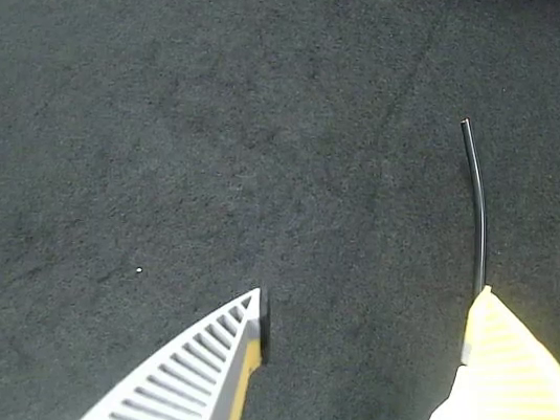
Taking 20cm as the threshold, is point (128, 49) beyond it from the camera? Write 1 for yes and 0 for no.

1

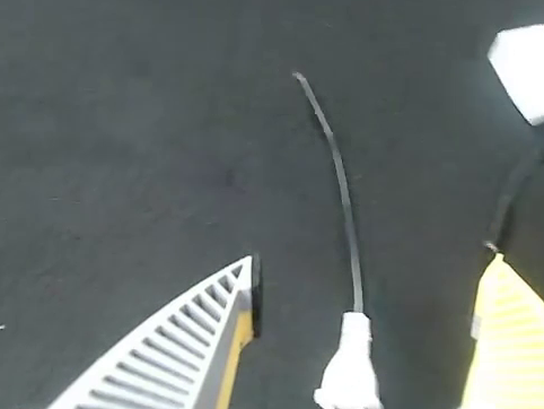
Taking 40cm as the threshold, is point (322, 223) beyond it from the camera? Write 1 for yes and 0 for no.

0

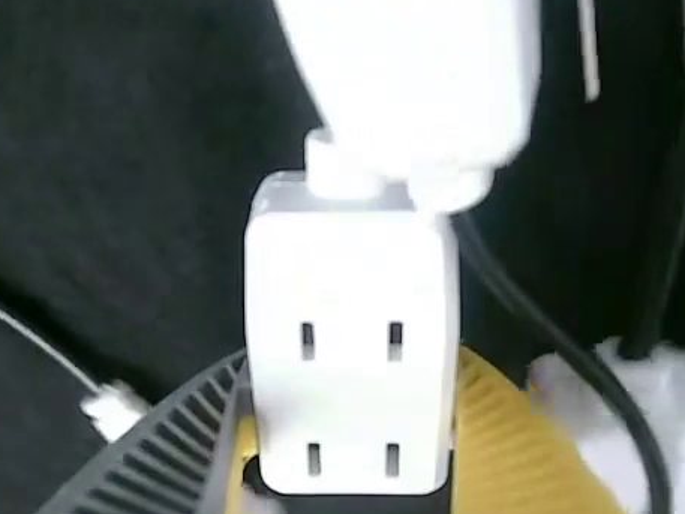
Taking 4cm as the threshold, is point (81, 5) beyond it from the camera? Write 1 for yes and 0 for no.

1

